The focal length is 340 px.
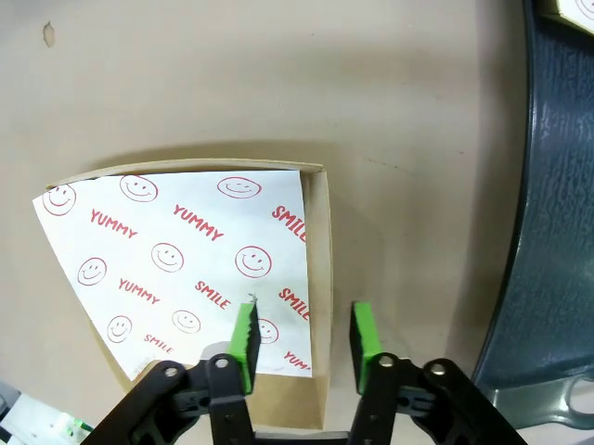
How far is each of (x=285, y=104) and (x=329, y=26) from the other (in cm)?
3.8

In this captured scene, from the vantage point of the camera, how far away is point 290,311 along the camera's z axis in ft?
0.569

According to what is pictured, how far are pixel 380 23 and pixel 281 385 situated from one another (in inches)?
7.77

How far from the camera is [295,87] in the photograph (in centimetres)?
13.1

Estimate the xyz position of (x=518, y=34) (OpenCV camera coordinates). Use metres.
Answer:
(0.096, -0.085, 0.106)

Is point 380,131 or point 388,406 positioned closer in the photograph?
point 388,406

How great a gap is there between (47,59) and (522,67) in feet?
0.794

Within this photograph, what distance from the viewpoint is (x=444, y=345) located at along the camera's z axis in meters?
0.172

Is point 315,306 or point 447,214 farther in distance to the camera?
point 315,306

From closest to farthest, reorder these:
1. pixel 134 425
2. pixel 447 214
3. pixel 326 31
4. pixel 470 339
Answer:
pixel 134 425, pixel 326 31, pixel 447 214, pixel 470 339

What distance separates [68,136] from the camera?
0.495ft

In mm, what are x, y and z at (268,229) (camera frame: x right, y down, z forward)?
(-13, 0, 155)

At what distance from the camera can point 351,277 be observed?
161 millimetres

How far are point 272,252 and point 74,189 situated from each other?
0.326 ft

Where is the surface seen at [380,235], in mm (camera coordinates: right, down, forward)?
(38, 3, 151)

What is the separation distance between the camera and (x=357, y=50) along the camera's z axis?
0.399 ft

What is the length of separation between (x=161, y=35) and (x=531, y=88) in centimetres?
15.7

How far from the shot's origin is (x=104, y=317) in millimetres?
162

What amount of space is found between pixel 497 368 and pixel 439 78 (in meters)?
0.164

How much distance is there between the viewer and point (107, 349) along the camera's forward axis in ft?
0.564

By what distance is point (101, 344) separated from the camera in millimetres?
170

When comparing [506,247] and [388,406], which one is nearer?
[388,406]

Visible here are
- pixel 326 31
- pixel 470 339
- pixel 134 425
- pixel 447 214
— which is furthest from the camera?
pixel 470 339
